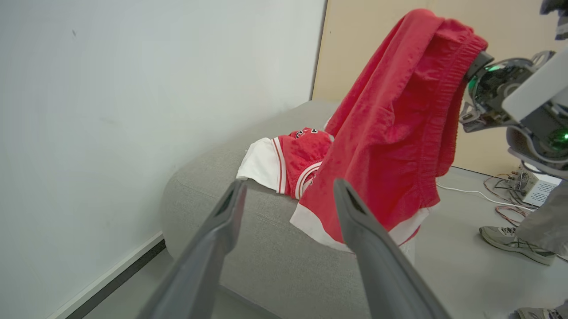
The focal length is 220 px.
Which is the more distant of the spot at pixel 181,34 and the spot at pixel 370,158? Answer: the spot at pixel 181,34
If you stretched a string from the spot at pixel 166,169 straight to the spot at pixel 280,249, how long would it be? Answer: 432 millimetres
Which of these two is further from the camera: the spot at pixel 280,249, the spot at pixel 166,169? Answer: the spot at pixel 166,169
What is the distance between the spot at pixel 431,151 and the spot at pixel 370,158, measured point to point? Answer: 57 millimetres
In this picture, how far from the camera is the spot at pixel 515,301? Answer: 630 millimetres
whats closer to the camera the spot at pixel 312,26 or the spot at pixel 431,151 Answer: the spot at pixel 431,151
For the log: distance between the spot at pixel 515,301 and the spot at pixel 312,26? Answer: 1550 millimetres
